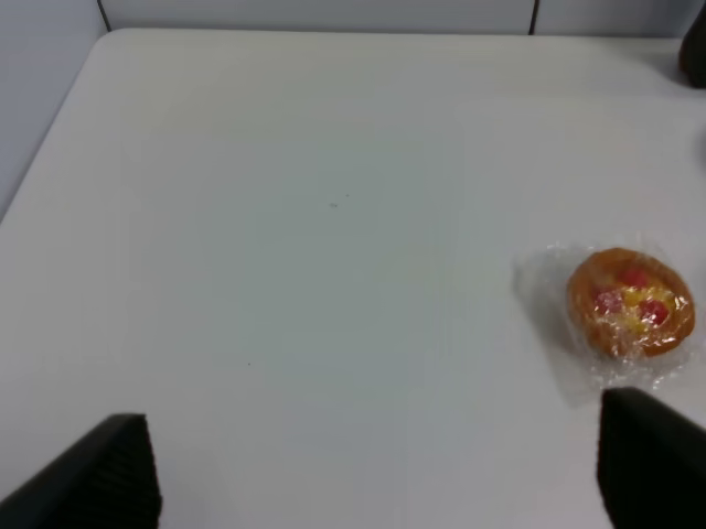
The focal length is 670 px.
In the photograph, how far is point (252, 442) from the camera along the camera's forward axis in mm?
396

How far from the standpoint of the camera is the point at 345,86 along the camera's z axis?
2.028ft

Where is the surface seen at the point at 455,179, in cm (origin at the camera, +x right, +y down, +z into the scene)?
(8.2, -6.5, 53.5)

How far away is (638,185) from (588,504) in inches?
10.33

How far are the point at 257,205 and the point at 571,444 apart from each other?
283mm

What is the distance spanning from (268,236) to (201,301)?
0.238ft

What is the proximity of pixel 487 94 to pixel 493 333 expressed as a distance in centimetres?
25.7

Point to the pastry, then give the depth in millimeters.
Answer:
(630, 303), 422 millimeters

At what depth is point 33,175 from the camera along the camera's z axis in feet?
1.808

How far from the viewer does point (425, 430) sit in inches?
15.66

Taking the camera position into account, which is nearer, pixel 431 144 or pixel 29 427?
pixel 29 427

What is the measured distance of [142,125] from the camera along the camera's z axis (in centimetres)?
59.0

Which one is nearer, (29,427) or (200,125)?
(29,427)

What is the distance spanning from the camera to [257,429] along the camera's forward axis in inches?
15.81

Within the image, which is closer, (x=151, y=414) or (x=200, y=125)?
(x=151, y=414)

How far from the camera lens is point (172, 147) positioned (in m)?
0.570

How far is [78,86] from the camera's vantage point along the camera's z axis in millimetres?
630

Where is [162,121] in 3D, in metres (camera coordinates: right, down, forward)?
(-0.166, -0.122, 0.593)
